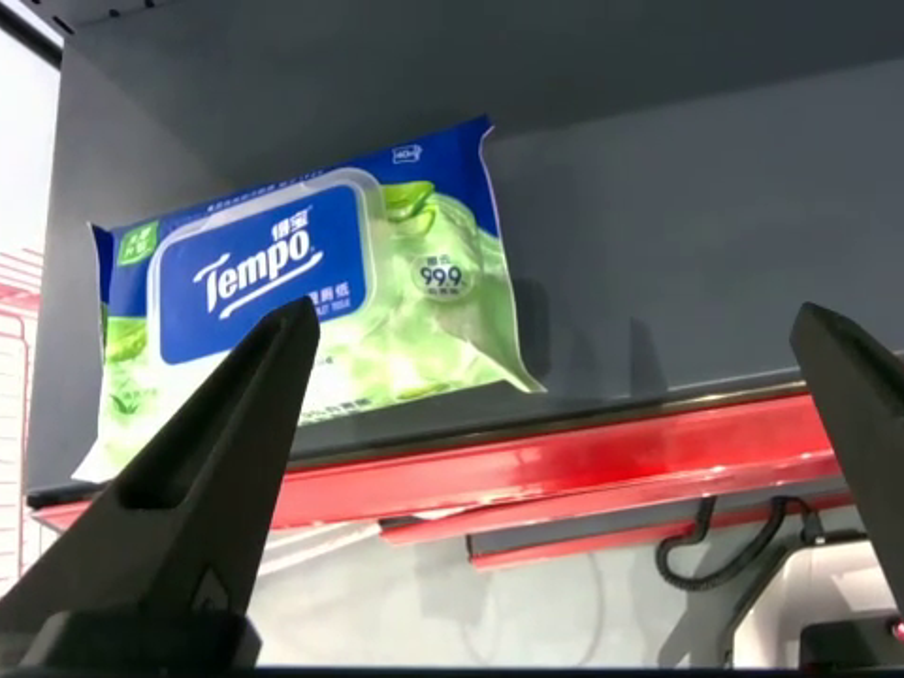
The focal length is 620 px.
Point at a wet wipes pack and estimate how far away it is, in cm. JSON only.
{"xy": [370, 236], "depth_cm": 23.6}
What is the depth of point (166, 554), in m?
0.072
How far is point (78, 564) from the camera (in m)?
0.071
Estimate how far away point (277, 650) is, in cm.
117.7
